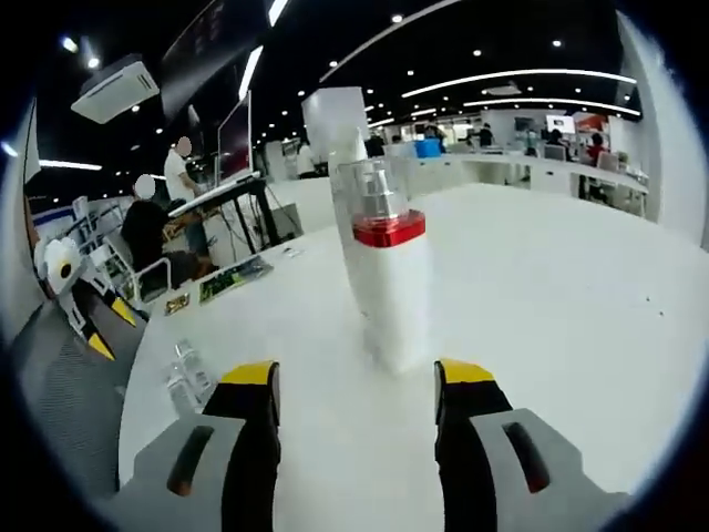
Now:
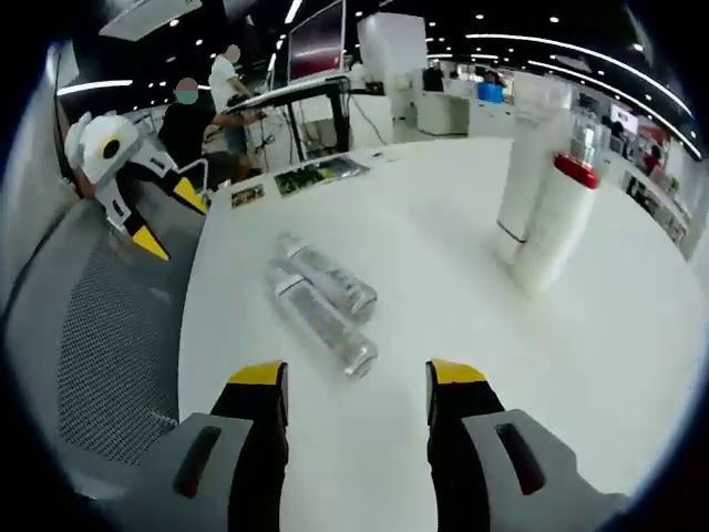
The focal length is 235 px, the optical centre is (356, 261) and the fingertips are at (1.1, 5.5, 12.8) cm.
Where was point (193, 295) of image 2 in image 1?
[132, 390]
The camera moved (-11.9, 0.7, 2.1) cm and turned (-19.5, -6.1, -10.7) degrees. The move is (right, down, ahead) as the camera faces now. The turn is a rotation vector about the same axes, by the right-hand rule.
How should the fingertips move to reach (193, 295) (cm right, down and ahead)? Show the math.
Match in image 1: (132, 390)
Lens distortion: too large to triangulate
Depth by eye ≈ 21.3 cm
Right of the camera ≈ -18.2 cm
Down from the camera ≈ 3.7 cm
From the fingertips = (right, down, depth) - fingertips = (-18.2, 3.7, 21.3) - (1.1, 5.5, 12.8) = (-19.3, -1.8, 8.5) cm
Is that point where the fingertips would close? no
